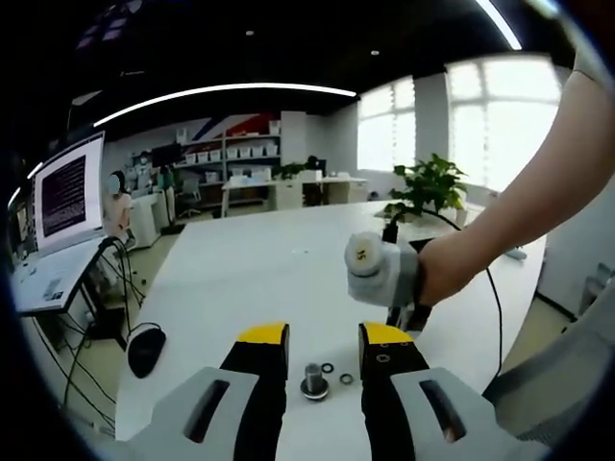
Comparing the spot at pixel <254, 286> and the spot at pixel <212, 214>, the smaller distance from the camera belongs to the spot at pixel <254, 286>.
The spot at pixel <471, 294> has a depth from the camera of 0.39m.
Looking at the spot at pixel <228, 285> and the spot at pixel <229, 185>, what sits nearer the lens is the spot at pixel <228, 285>.
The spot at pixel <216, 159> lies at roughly 4.51m from the camera.
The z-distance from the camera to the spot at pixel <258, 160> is 4.99m.
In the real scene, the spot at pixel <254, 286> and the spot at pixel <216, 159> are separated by 5.20m, point to point.
